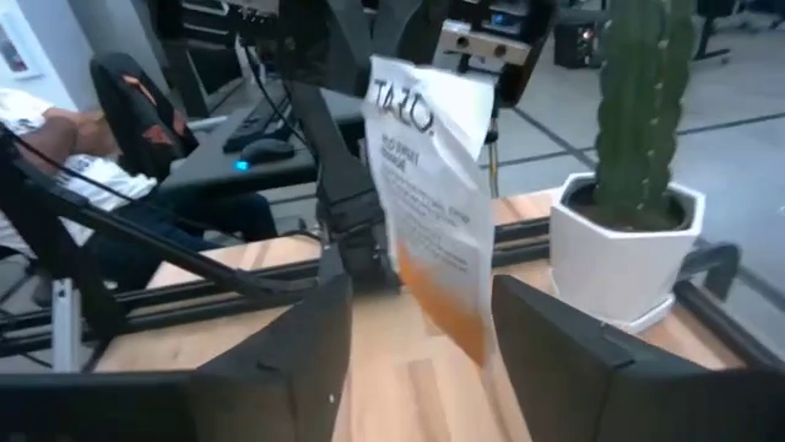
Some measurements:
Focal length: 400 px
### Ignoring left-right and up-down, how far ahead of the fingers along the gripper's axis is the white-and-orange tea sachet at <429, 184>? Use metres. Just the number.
0.021

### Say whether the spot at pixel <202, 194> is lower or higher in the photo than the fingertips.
higher

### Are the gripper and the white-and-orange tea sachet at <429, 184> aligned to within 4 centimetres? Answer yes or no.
yes

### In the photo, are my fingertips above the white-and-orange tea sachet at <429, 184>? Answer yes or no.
no

